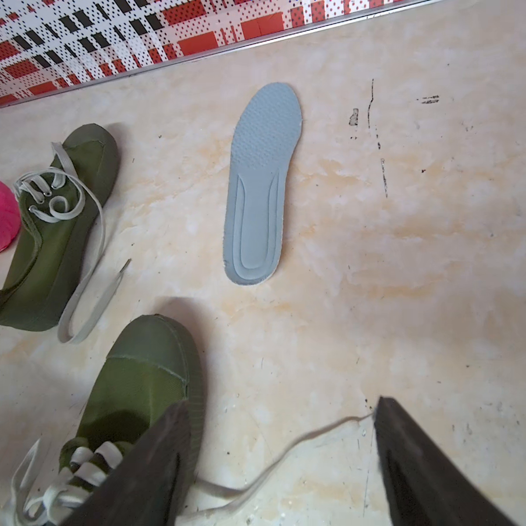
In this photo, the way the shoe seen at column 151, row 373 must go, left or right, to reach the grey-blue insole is right.
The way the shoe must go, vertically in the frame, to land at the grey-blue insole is up.
